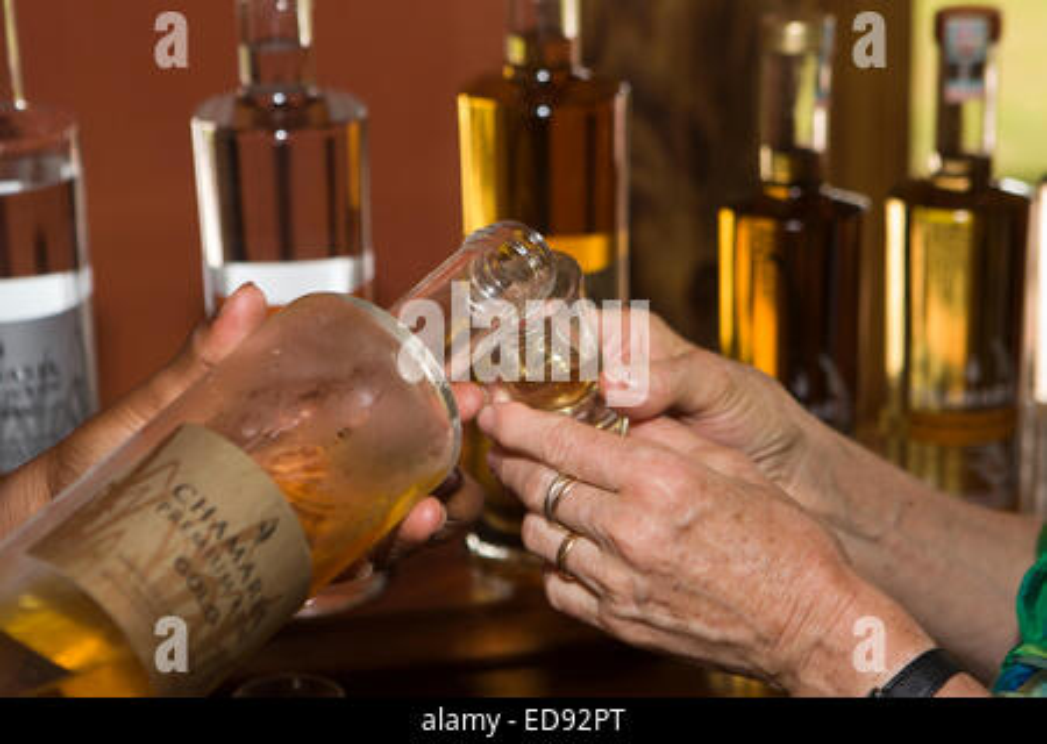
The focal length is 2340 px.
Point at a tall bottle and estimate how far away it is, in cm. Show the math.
Location: (959, 287)
Edge pixels: (955, 491), (964, 8)
Span in the image = √((964 − 955)² + (491 − 8)²) = 483 px
Actual span ≈ 27.2 cm
Distance = focal length × actual span ÷ span in the image = 2340 × 27.2 ÷ 483 = 131.8 cm
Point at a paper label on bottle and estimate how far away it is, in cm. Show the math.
Location: (187, 559)
Edge pixels: (119, 477), (261, 642)
Span in the image = √((261 − 119)² + (642 − 477)²) = 218 px
Actual span ≈ 8.0 cm
Distance = focal length × actual span ÷ span in the image = 2340 × 8.0 ÷ 218 = 85.9 cm
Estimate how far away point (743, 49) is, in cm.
141.5
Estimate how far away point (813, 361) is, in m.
1.278
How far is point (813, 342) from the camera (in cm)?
127.7
